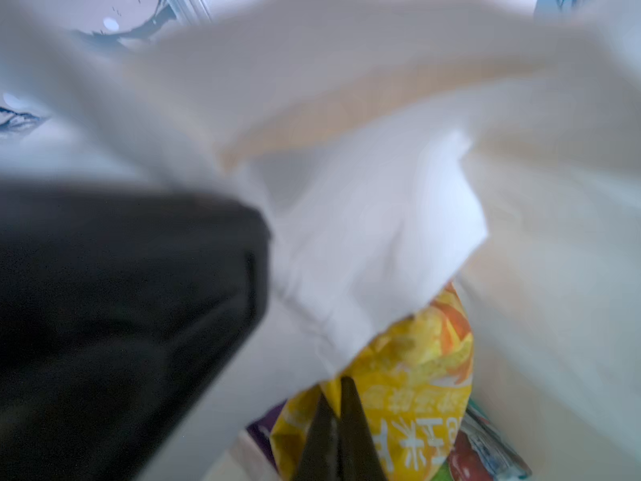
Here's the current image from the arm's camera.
Input: Depth of pixel column 125, row 49 from the viewer?
Output: 469 mm
Input: Compute the depth of pixel column 306, row 415 in camera coordinates.
Output: 92 mm
Input: pixel column 355, row 392 further than 60 mm from cam
Output: yep
Input: Depth reading at pixel column 422, row 467?
Output: 86 mm
Input: At what distance from the camera does pixel column 296, row 428 appear?
Output: 92 mm
Input: From the camera, how far is pixel column 277, row 445?
Output: 94 mm
